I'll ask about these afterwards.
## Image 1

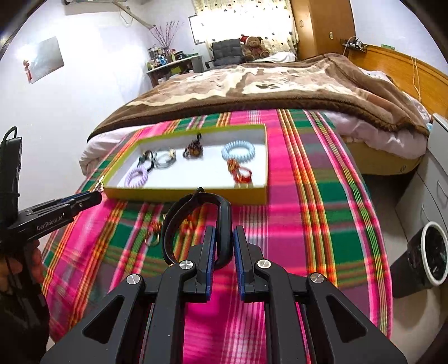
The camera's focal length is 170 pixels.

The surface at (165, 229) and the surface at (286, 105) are 0.499 m apart.
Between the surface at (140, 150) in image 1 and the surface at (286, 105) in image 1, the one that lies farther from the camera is the surface at (286, 105) in image 1.
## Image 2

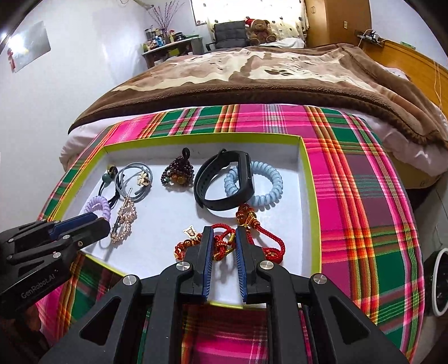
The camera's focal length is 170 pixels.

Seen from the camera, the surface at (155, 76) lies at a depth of 0.780 m.
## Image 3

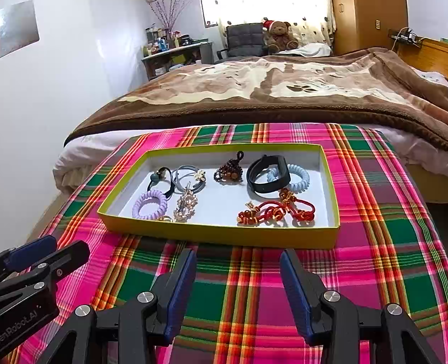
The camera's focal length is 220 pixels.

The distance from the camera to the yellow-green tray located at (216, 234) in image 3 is 0.206 m.
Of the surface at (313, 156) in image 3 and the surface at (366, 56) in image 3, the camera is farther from the surface at (366, 56) in image 3.
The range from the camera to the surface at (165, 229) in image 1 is 0.129 m.
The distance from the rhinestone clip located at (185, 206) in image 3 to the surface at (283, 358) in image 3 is 0.202 m.
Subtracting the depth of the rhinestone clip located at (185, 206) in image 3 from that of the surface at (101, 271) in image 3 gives -0.058 m.
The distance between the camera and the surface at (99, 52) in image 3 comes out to 1.494 m.
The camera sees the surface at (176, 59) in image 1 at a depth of 1.992 m.
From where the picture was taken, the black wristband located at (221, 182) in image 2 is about 0.174 m away.
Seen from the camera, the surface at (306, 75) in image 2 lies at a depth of 0.590 m.
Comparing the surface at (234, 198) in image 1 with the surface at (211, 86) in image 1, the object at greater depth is the surface at (211, 86) in image 1.
